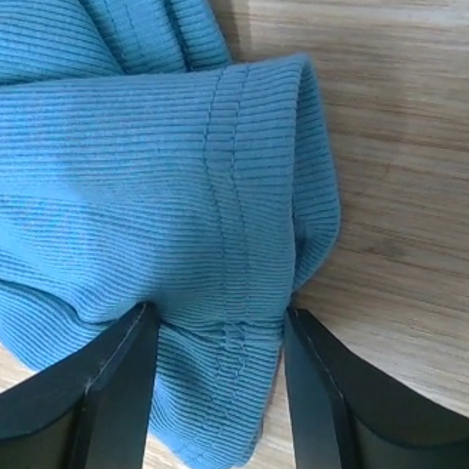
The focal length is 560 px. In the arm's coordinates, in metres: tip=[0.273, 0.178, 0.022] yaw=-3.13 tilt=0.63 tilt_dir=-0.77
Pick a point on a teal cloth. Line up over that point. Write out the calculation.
Teal cloth: at (12, 106)
Going straight down, the gripper lands at: (217, 317)
Error right in the image ≈ -0.039 m
Error up in the image ≈ 0.055 m
Image right, in the arm's axes = (cos(yaw), sin(yaw)) = (cos(-3.13), sin(-3.13)) = (-1.000, -0.012)
Image up, in the arm's axes = (-sin(yaw), cos(yaw)) = (0.012, -1.000)
Move = error right * image right + error up * image up = -0.039 * (-1.000, -0.012) + 0.055 * (0.012, -1.000) = (0.040, -0.055) m
Target = tip + move = (0.273, 0.178) + (0.040, -0.055) = (0.313, 0.123) m
Length of the move = sqrt(0.040^2 + (-0.055)^2) = 0.068 m
Lined up to begin with (within 0.02 m)? 0.068 >= 0.02, so no
